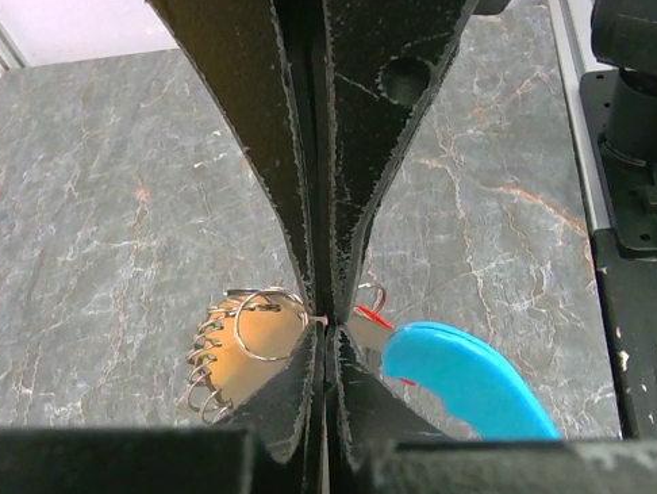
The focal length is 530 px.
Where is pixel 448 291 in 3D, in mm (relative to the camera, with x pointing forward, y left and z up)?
(345, -78, -29)

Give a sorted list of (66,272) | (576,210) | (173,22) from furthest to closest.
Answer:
(66,272), (576,210), (173,22)

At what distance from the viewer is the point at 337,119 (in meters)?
0.086

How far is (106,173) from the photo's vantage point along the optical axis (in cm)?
51.8

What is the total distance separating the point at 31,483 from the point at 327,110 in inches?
2.70

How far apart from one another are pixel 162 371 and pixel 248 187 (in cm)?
17.7

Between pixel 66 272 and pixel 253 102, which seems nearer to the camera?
pixel 253 102

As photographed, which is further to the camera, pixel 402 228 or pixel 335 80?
pixel 402 228

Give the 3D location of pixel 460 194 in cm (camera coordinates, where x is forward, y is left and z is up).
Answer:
(40.1, -10.0, 4.0)

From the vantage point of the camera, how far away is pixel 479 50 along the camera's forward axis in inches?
20.76

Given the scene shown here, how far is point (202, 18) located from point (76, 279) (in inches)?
15.82

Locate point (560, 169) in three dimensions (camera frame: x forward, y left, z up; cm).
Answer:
(39.6, -17.4, 5.8)

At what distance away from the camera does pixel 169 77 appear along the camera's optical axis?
0.622 m

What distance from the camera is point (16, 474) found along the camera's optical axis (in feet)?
0.102

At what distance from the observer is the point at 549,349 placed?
0.303 metres

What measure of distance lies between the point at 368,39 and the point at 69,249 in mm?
445

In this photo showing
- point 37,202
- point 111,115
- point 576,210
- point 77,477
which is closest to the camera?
point 77,477

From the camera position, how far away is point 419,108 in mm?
84

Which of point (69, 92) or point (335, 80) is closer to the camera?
point (335, 80)

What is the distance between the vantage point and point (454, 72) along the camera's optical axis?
50.9 centimetres

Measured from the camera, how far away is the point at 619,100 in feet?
1.155

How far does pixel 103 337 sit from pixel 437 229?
0.827 ft

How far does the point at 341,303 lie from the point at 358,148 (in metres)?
0.051
